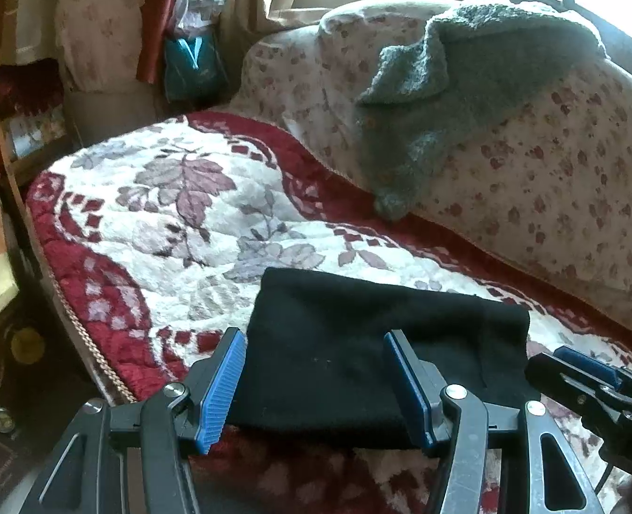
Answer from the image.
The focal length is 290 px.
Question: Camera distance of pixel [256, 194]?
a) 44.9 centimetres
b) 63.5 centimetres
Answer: a) 44.9 centimetres

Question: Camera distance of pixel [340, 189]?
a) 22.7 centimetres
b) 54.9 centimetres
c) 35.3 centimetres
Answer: b) 54.9 centimetres

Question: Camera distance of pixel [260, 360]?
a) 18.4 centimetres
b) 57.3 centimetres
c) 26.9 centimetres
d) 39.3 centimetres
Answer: a) 18.4 centimetres

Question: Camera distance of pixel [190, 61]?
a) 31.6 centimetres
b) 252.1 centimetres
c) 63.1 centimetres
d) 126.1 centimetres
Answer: c) 63.1 centimetres

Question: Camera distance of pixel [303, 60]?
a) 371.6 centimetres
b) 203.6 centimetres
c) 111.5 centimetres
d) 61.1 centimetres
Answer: d) 61.1 centimetres

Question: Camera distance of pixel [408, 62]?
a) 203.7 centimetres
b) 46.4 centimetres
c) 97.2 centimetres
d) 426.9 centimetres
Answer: b) 46.4 centimetres

